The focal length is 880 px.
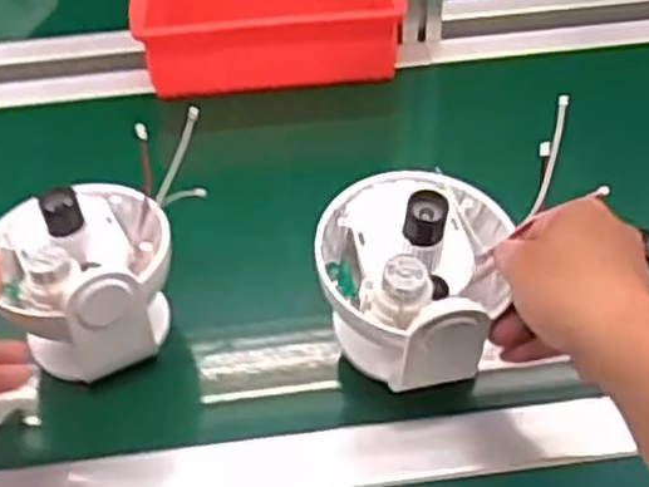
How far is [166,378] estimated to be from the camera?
22.71 inches

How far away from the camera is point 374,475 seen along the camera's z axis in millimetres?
533

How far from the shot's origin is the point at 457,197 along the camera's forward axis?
527 millimetres

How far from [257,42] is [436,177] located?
292mm

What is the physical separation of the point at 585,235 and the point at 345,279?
0.471 ft

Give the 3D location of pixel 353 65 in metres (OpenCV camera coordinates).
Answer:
(0.025, -0.156, 0.771)

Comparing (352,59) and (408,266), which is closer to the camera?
(408,266)

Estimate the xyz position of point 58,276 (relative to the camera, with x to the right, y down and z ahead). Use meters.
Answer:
(-0.153, 0.019, 0.506)

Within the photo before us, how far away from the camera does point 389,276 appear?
1.514 ft

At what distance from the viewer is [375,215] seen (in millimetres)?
521

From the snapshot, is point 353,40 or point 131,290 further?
point 353,40

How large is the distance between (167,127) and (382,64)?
0.20m

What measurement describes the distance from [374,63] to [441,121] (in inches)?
6.55

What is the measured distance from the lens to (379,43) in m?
0.76

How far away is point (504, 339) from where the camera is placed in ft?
1.56

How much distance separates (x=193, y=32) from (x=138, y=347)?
0.32m

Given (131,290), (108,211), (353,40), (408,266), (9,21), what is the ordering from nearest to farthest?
(408,266)
(131,290)
(108,211)
(353,40)
(9,21)

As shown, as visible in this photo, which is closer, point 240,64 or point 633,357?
point 633,357

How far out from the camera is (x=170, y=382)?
22.73 inches

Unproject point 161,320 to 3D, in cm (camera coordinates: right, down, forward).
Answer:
(-10.6, 5.0, 57.2)

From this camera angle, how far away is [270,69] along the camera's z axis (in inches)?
30.47

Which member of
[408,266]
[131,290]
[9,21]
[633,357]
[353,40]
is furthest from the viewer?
[9,21]

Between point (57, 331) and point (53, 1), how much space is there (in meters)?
0.73
